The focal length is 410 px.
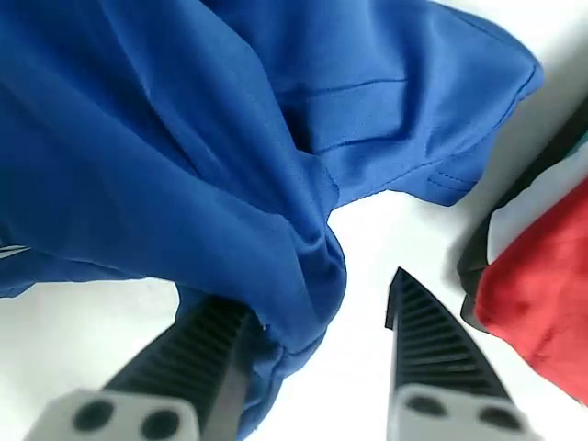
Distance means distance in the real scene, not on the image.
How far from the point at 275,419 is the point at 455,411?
203 millimetres

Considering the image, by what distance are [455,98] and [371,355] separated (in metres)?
0.145

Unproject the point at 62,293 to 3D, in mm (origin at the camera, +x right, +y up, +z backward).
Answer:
(-129, -39, -223)

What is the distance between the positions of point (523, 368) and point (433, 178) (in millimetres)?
135

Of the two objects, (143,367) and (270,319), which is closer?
(143,367)

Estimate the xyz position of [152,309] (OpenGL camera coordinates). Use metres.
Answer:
(-0.083, -0.048, -0.227)

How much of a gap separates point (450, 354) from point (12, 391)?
26.5 cm

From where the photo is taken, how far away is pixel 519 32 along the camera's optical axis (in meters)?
0.183

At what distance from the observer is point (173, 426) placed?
0.071 m

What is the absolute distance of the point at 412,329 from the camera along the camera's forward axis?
10.3cm

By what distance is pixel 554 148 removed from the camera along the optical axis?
197mm

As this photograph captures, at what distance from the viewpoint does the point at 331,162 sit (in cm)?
17.9

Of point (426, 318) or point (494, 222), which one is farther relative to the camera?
point (494, 222)

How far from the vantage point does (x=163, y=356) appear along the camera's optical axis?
3.62 inches

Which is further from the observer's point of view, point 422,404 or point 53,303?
point 53,303

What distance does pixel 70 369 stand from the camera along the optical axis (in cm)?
23.9

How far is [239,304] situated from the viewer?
11.8 centimetres

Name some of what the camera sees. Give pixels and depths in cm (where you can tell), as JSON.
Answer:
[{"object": "red shirt", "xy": [542, 304], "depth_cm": 15.7}, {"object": "blue shirt", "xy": [185, 184]}]
